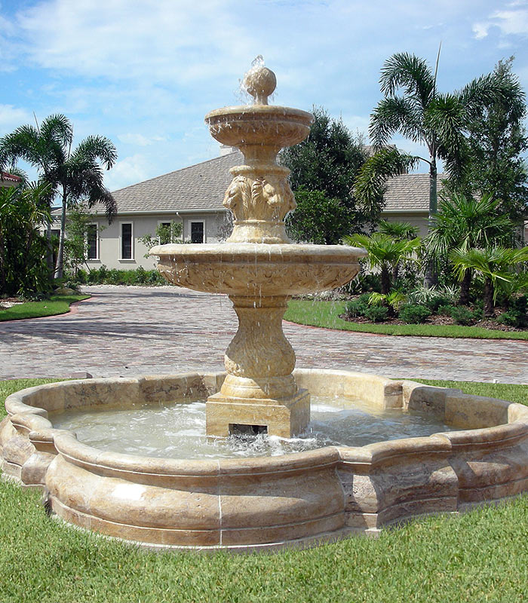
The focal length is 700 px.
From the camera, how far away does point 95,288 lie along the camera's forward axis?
3438 centimetres

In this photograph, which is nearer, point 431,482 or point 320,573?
point 320,573

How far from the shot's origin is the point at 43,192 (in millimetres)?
27844

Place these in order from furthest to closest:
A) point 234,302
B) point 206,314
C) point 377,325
point 206,314, point 377,325, point 234,302

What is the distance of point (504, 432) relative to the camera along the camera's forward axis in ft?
15.3

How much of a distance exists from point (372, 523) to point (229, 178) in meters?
34.2

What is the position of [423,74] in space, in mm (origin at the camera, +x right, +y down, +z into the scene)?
(5145, -7311, 22469)

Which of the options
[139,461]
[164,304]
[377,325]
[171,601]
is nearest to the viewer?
[171,601]

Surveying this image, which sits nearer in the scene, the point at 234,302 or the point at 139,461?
the point at 139,461

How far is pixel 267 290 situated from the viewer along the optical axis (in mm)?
5219

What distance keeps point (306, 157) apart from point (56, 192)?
12.3 m

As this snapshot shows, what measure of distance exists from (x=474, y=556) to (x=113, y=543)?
1975 mm

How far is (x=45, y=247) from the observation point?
25547 mm

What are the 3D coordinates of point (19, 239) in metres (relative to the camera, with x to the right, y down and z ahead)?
(-8.59, -2.18, 24.44)

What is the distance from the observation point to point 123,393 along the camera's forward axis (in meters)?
6.89

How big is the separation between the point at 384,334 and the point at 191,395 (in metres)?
9.48

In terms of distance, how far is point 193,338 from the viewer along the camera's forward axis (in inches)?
593

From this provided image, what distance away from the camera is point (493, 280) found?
1700cm

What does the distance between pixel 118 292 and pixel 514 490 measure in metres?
28.0

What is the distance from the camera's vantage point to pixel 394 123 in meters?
22.7

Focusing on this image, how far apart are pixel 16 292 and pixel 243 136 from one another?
20.8 metres

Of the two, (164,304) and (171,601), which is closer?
(171,601)

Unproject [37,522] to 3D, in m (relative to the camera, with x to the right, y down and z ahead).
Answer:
(-1.35, 1.31, 4.14)
